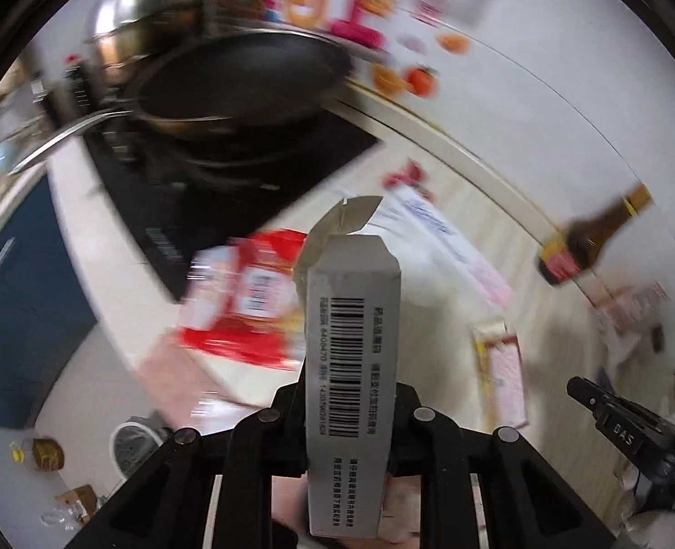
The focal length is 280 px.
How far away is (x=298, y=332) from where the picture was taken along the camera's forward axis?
0.925ft

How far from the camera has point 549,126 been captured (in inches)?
10.47

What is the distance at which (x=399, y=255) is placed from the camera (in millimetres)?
325

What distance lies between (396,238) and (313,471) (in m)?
0.293

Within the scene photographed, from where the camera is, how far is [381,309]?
0.064m

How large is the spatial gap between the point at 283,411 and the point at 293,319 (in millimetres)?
207

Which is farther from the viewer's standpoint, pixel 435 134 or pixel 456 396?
pixel 435 134

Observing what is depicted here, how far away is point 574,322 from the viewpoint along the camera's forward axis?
0.350 metres

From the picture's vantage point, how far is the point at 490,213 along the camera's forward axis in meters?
0.412

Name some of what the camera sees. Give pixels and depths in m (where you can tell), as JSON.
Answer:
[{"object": "barcode", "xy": [353, 344], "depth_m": 0.065}, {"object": "black cooktop", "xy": [233, 185], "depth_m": 0.350}, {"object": "black pan", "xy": [242, 81]}, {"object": "white plastic bag", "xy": [424, 262], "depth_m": 0.328}, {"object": "red label", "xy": [562, 266], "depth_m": 0.317}]

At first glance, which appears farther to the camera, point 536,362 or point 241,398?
point 536,362

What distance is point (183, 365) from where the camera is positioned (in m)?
0.258

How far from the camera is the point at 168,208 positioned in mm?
336

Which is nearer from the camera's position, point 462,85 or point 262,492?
point 262,492

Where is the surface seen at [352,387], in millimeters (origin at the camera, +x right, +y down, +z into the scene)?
(4, 28, 65)

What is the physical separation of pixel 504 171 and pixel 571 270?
0.191 m

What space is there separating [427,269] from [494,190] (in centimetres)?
22.2

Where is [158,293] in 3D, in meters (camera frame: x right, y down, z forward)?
(-0.217, 0.021, 0.286)
